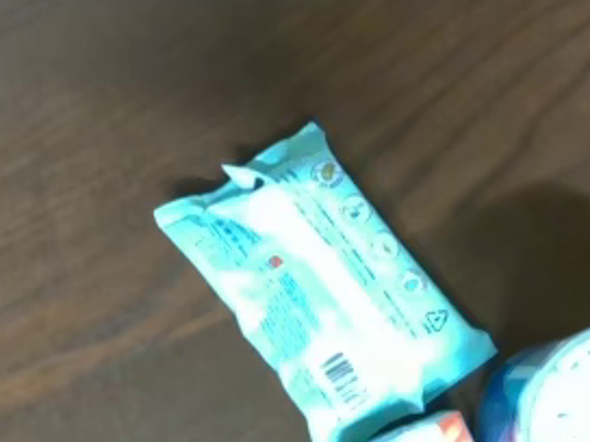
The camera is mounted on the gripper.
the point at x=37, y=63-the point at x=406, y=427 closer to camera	The point at x=406, y=427.
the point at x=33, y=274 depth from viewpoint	33 centimetres.
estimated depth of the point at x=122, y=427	31 centimetres.
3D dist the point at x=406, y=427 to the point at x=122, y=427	13 centimetres.
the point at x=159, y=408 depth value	32 centimetres.
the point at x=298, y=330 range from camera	31 centimetres.
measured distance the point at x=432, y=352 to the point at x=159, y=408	12 centimetres.
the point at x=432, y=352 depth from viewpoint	30 centimetres.
